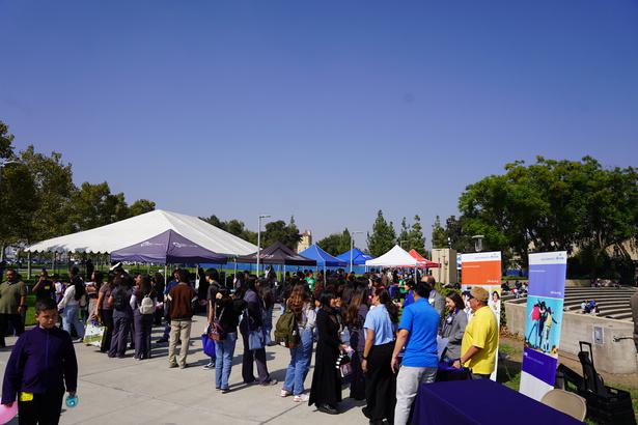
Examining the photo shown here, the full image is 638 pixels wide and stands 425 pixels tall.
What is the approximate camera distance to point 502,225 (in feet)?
142

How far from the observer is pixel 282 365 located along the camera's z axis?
940 centimetres

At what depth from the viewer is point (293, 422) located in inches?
234

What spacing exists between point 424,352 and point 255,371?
4.98m

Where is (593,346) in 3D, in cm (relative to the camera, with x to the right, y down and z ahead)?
(629, 308, 1018)

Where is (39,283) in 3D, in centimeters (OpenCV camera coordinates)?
(-698, 178, 1112)

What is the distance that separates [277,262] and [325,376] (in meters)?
13.4

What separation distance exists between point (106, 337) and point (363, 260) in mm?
21457

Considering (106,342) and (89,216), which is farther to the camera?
(89,216)

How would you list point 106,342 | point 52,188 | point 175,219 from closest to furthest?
point 106,342 → point 175,219 → point 52,188

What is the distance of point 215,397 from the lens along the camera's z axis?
22.8 feet

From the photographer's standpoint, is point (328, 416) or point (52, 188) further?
point (52, 188)

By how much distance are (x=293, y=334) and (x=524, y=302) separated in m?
18.3

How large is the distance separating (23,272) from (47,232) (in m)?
23.6

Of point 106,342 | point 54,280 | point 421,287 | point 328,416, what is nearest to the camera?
point 421,287

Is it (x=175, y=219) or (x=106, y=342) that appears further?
(x=175, y=219)

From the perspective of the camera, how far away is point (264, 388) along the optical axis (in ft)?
24.8

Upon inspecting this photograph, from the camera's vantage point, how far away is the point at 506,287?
32.8 m

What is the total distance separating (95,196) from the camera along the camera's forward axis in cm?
4219

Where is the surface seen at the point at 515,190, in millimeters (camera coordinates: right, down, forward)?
(18040, -2052, 40906)

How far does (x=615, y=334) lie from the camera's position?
9.60 meters

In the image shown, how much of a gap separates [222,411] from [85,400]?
2104 mm

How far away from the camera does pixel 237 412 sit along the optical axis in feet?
20.7
